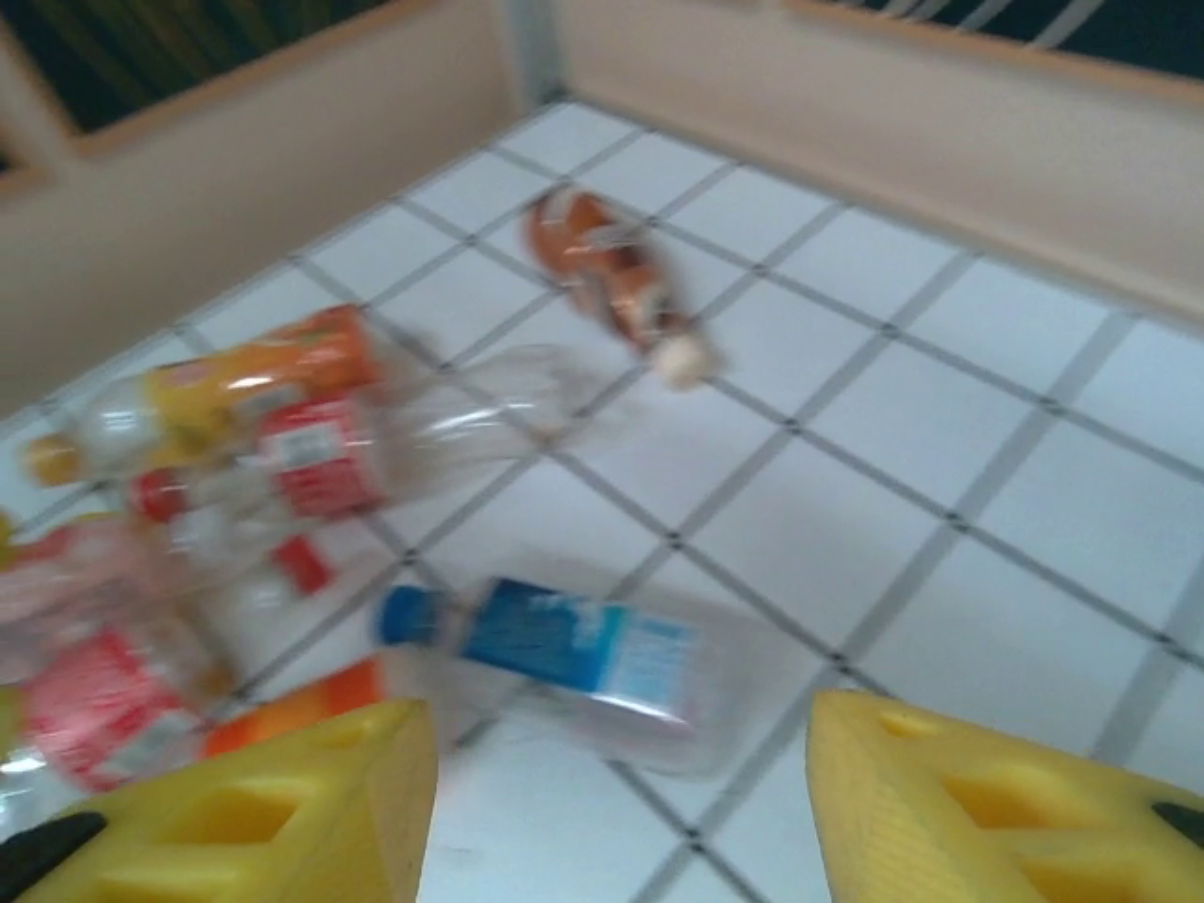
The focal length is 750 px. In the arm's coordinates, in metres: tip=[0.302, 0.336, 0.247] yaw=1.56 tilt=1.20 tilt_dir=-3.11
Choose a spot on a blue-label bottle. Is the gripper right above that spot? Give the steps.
Blue-label bottle: pixel (565, 649)
Going straight down, the gripper lands: below the image
Error right in the image ≈ -0.037 m
Error up in the image ≈ 0.103 m
Image right, in the arm's axes = (cos(yaw), sin(yaw)) = (cos(1.56), sin(1.56)) = (0.011, 1.000)
Image up, in the arm's axes = (-sin(yaw), cos(yaw)) = (-1.000, 0.011)
Move = error right × image right + error up × image up = -0.037 × (0.011, 1.000) + 0.103 × (-1.000, 0.011) = (-0.103, -0.036) m
Target = tip + move = (0.302, 0.336) + (-0.103, -0.036) = (0.199, 0.300) m
Length of the move = √((-0.103)² + (-0.036)²) = 0.109 m
Lined up (within 0.02 m)? 0.109 ≥ 0.02, so no
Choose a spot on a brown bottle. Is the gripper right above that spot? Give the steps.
Brown bottle: pixel (602, 264)
Going straight down, the gripper lands: below the image
Error right in the image ≈ -0.020 m
Error up in the image ≈ 0.354 m
Image right, in the arm's axes = (cos(yaw), sin(yaw)) = (cos(1.56), sin(1.56)) = (0.011, 1.000)
Image up, in the arm's axes = (-sin(yaw), cos(yaw)) = (-1.000, 0.011)
Move = error right × image right + error up × image up = -0.020 × (0.011, 1.000) + 0.354 × (-1.000, 0.011) = (-0.354, -0.016) m
Target = tip + move = (0.302, 0.336) + (-0.354, -0.016) = (-0.052, 0.320) m
Length of the move = √((-0.354)² + (-0.016)²) = 0.354 m
Lined up (within 0.02 m)? 0.354 ≥ 0.02, so no
